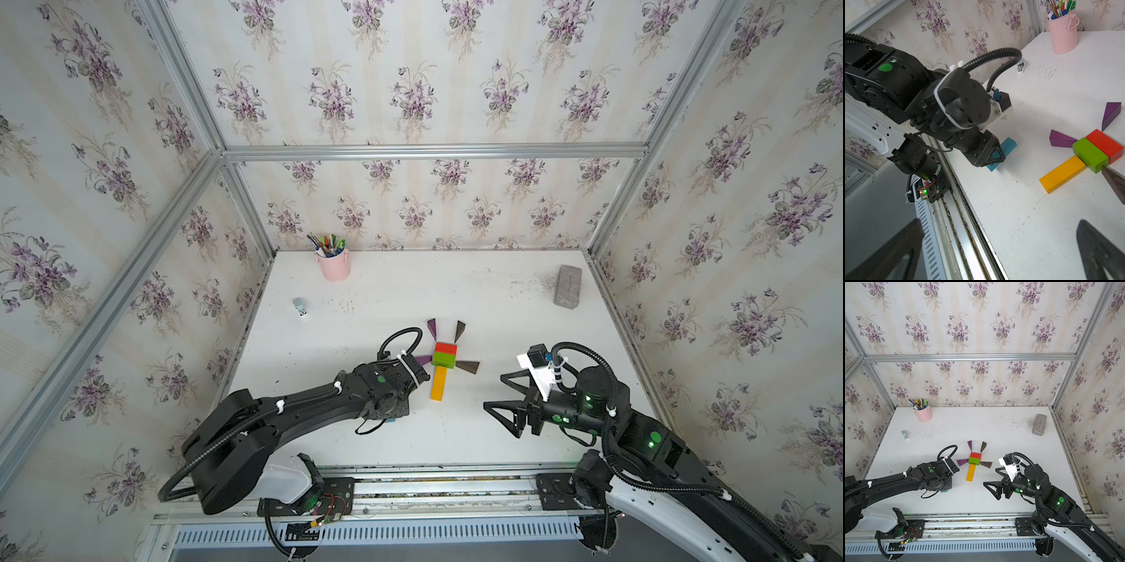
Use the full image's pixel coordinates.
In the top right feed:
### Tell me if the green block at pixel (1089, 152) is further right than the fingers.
yes

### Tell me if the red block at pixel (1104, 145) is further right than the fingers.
yes

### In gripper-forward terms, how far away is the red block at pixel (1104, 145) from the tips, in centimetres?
20.1

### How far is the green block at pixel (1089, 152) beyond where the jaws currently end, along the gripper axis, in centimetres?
20.0

